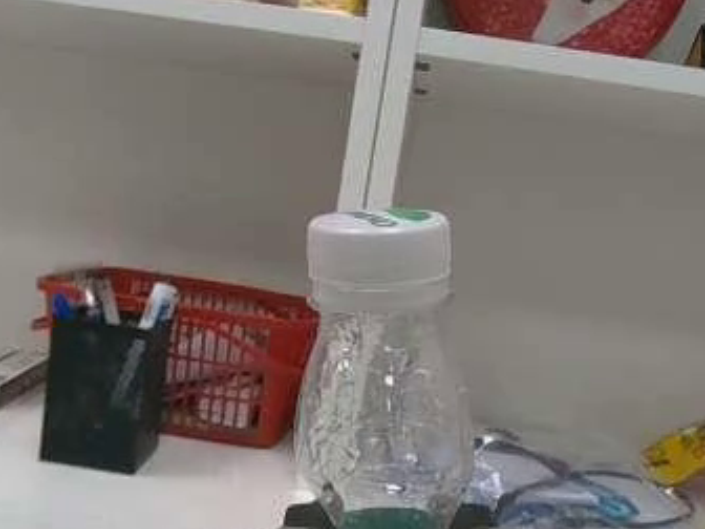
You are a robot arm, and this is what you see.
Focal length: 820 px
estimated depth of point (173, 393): 68 cm
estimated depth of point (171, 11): 59 cm
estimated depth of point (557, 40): 73 cm
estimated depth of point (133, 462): 58 cm
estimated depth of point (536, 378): 83 cm
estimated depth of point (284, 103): 83 cm
